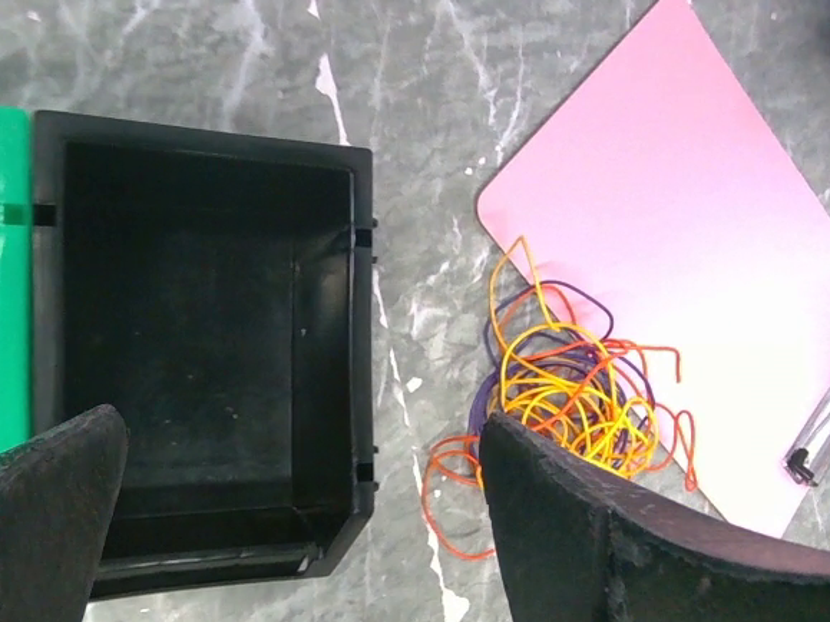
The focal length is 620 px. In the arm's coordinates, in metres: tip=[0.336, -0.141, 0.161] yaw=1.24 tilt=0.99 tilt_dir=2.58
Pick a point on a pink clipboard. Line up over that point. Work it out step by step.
Pink clipboard: pixel (654, 194)
Going straight down, the gripper lands at: (210, 402)
Offset right in the image ≈ 0.269 m
Offset up in the image ≈ 0.127 m
Image right, in the arm's axes = (cos(yaw), sin(yaw)) = (cos(1.24), sin(1.24)) = (0.325, 0.946)
Image up, in the arm's axes = (-sin(yaw), cos(yaw)) = (-0.946, 0.325)
Move = offset right * image right + offset up * image up = 0.269 * (0.325, 0.946) + 0.127 * (-0.946, 0.325) = (-0.033, 0.296) m
Goal = tip + move = (0.336, -0.141) + (-0.033, 0.296) = (0.303, 0.155) m
Distance to move = sqrt((-0.033)^2 + 0.296^2) = 0.298 m
Lined up before the move (within 0.02 m)? 0.298 >= 0.02, so no
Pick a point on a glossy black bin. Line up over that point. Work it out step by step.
Glossy black bin: pixel (202, 275)
Going straight down, the gripper lands at: (210, 402)
Offset right in the image ≈ -0.005 m
Offset up in the image ≈ 0.060 m
Image right, in the arm's axes = (cos(yaw), sin(yaw)) = (cos(1.24), sin(1.24)) = (0.325, 0.946)
Image up, in the arm's axes = (-sin(yaw), cos(yaw)) = (-0.946, 0.325)
Move = offset right * image right + offset up * image up = -0.005 * (0.325, 0.946) + 0.060 * (-0.946, 0.325) = (-0.058, 0.015) m
Goal = tip + move = (0.336, -0.141) + (-0.058, 0.015) = (0.278, -0.126) m
Distance to move = sqrt((-0.058)^2 + 0.015^2) = 0.060 m
Lined up before the move (within 0.02 m)? 0.060 >= 0.02, so no
